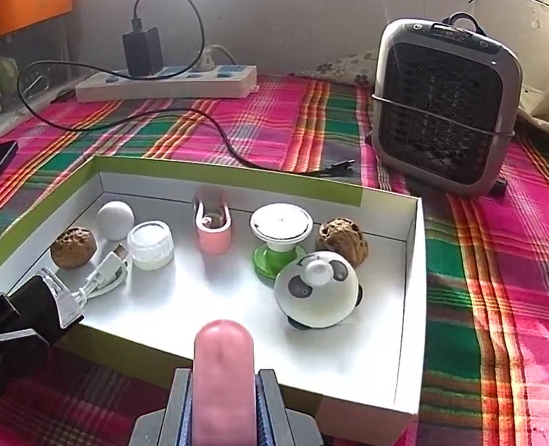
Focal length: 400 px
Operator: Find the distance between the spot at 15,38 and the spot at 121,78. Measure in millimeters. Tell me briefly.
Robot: Straight line: 216 millimetres.
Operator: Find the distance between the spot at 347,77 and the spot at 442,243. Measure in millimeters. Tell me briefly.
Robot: Straight line: 345 millimetres.
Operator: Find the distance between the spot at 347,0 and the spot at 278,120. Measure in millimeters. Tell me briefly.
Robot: Straight line: 271 millimetres.
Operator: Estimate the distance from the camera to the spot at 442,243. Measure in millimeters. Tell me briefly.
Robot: 261 millimetres from the camera.
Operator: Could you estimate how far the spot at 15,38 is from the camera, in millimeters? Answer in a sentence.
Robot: The camera is 484 millimetres from the spot at 15,38.
